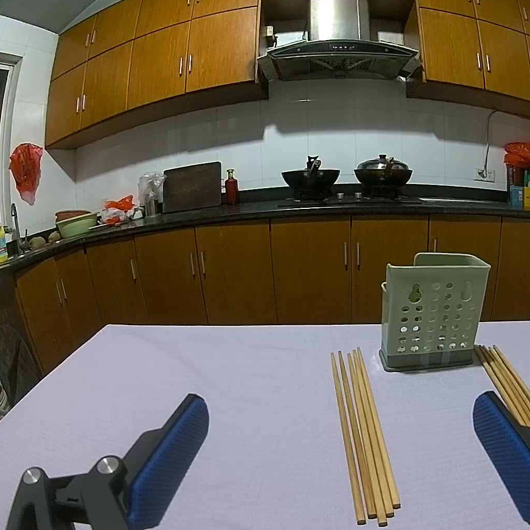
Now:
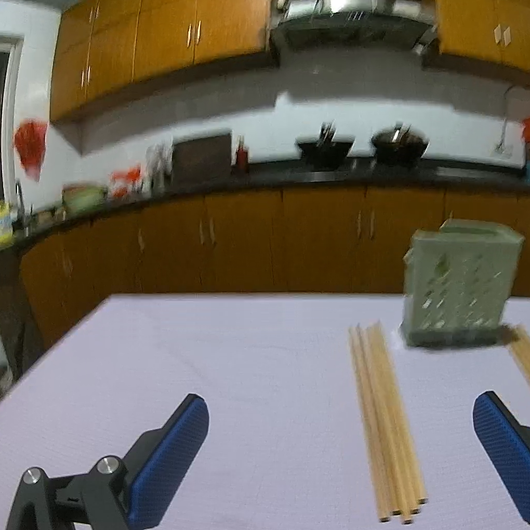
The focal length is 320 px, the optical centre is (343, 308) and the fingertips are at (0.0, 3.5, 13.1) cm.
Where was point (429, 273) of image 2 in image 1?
[403, 301]
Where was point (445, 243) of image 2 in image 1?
[417, 271]
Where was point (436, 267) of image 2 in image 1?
[409, 295]
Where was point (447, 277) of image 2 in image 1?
[420, 304]
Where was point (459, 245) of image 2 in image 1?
[430, 273]
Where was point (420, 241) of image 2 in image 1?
[394, 269]
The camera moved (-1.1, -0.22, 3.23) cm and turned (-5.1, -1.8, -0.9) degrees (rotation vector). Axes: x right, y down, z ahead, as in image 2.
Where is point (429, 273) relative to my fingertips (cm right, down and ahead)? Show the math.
In image 1: (403, 301)
Lens distortion: too large to triangulate
Depth by eye ~ 35.4 cm
Right of the camera ~ 9.9 cm
Down from the camera ~ -4.0 cm
From the fingertips = (right, down, depth) - fingertips = (9.9, -4.0, 35.4) - (0.0, 3.5, 13.1) = (9.9, -7.5, 22.3) cm
Between the fingers? no
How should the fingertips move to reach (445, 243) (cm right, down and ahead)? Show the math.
In image 1: (417, 271)
Lens distortion: too large to triangulate
Depth by eye ~ 33.4 cm
Right of the camera ~ 11.2 cm
Down from the camera ~ -7.2 cm
From the fingertips = (right, down, depth) - fingertips = (11.2, -7.2, 33.4) - (0.0, 3.5, 13.1) = (11.2, -10.7, 20.3) cm
Between the fingers? no
